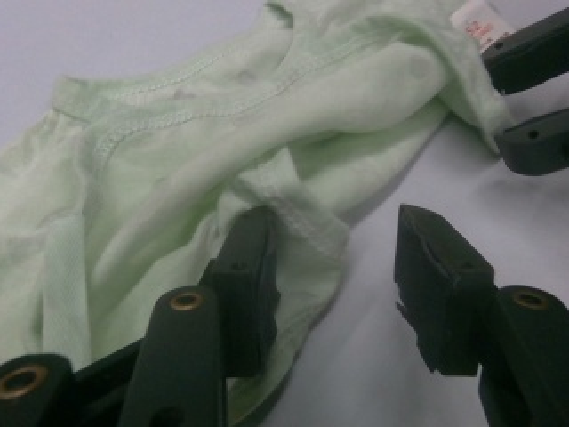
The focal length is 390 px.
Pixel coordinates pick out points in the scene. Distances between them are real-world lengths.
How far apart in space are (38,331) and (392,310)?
0.09 m

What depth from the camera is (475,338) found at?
66mm

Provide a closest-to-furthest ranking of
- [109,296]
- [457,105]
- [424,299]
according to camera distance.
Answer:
[424,299] < [109,296] < [457,105]

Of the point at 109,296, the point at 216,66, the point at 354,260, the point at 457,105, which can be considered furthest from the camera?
the point at 216,66

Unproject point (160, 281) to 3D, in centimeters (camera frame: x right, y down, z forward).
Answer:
(-3.1, 1.7, 9.7)

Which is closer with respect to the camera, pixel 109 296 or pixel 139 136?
pixel 109 296

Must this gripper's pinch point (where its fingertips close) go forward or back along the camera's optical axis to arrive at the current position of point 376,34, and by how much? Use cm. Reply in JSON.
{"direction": "forward", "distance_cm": 2.2}

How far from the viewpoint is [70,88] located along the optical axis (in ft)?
0.43

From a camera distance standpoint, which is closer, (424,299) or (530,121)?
(424,299)

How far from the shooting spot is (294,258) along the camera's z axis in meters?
0.10

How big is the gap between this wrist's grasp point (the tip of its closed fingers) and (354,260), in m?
0.01

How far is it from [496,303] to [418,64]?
0.08 meters

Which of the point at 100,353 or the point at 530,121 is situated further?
the point at 530,121

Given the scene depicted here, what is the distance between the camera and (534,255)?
0.12m

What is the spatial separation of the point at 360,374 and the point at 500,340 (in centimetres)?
4.7

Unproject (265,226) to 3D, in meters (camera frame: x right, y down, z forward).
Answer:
(-0.004, 0.003, 0.088)

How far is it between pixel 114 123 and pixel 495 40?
0.15m

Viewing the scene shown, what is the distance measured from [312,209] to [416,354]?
4.9 centimetres

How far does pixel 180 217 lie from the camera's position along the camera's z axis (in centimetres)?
10.2

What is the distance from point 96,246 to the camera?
0.10 metres

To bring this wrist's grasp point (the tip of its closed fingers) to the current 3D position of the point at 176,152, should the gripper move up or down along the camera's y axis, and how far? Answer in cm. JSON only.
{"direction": "up", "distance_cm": 2.7}

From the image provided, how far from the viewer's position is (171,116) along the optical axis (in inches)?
5.26

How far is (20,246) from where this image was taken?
97mm

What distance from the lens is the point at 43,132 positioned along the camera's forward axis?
13.0 centimetres

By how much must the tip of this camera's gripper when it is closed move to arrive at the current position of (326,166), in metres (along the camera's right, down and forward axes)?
(-0.001, -0.022, 0.002)

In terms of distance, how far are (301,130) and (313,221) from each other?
26 millimetres

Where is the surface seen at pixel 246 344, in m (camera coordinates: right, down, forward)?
(-0.007, 0.024, 0.072)
